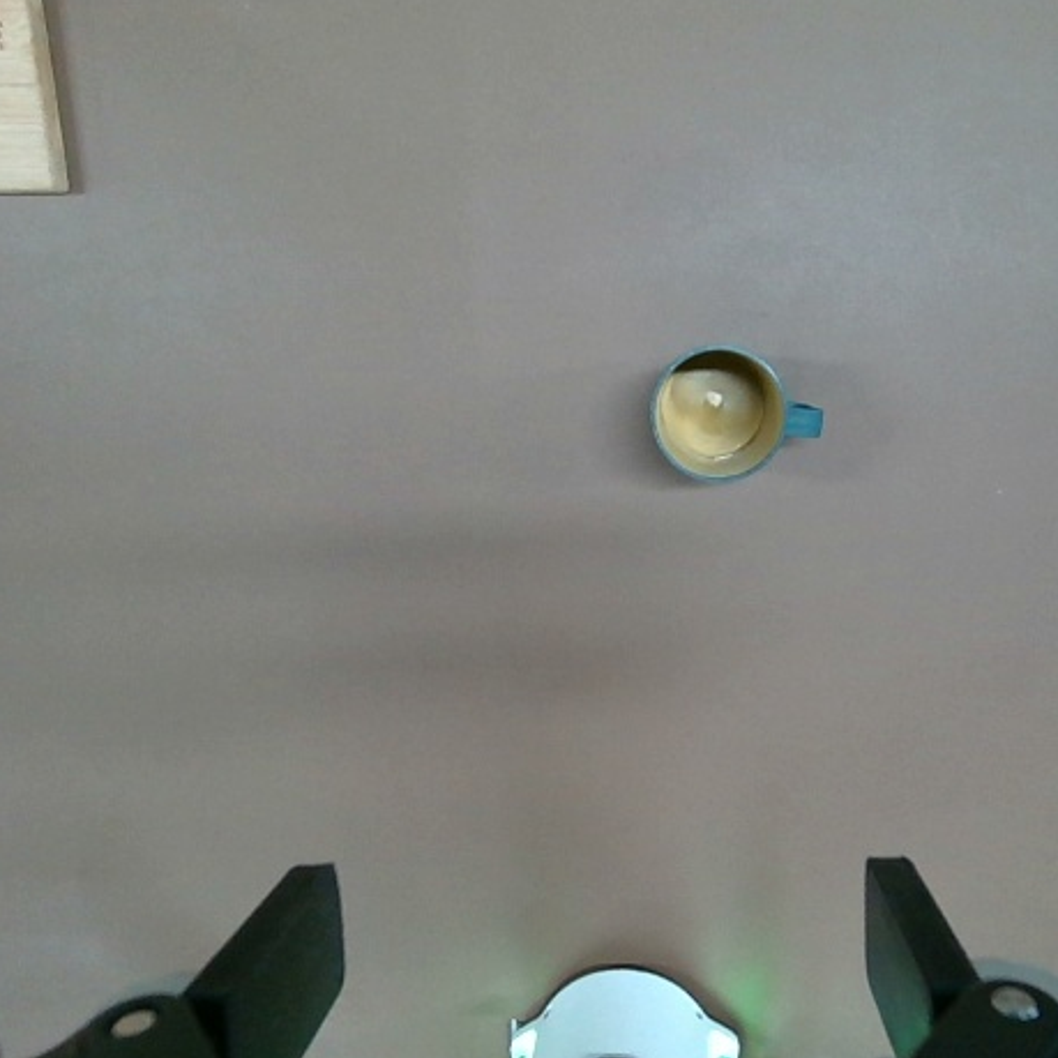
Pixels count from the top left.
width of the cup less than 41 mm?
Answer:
no
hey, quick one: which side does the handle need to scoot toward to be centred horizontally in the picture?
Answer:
left
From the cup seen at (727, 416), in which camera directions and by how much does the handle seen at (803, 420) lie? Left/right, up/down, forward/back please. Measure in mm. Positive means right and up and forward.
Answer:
(+50, -6, -18)
